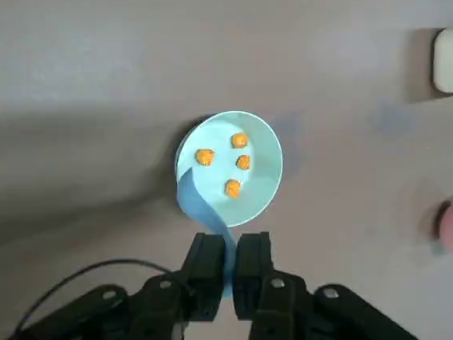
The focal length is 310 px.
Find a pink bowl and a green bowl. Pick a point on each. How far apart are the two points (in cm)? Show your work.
Pink bowl: at (452, 219), depth ≈ 59.0 cm
Green bowl: at (213, 134), depth ≈ 34.0 cm
Offset in the image plane ≈ 45.5 cm
Depth offset = 59.0 - 34.0 = 25.0 cm
Total distance = sqrt(offset in the image plane^2 + depth offset^2) = sqrt(45.5^2 + 25.0^2) = 51.9 cm
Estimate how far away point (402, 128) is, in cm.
52.2
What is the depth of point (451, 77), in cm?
50.4
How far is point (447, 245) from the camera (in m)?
0.601
